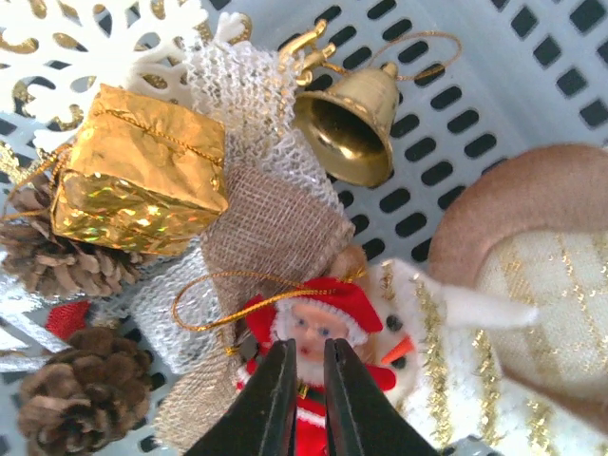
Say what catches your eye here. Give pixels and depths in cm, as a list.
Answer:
- gold bell [351,124]: 11.7 cm
- pine cone [81,409]: 10.2 cm
- white snowflake [96,28]: 9.7 cm
- gold gift box [143,171]: 8.5 cm

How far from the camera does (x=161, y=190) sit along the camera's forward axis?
8.6cm

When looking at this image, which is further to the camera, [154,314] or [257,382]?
[154,314]

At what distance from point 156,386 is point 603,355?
139 mm

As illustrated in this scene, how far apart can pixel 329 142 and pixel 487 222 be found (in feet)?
0.17

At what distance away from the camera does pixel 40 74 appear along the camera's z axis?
0.10 meters

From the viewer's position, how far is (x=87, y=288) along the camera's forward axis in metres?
0.11

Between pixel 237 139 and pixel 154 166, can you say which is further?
pixel 237 139

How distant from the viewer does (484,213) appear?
93 millimetres

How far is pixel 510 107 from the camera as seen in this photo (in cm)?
11.3

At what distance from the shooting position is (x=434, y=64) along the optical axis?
12.0 cm

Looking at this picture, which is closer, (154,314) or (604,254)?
(604,254)

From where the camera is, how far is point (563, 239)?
0.09m

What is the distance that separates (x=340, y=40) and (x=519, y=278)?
9.4 centimetres

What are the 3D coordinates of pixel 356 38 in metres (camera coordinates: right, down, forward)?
(0.019, -0.065, 0.126)

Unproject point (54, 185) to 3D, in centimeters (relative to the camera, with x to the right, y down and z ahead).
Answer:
(-6.5, -1.2, 9.7)

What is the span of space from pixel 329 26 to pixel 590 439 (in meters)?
0.14

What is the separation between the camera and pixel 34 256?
0.348 feet
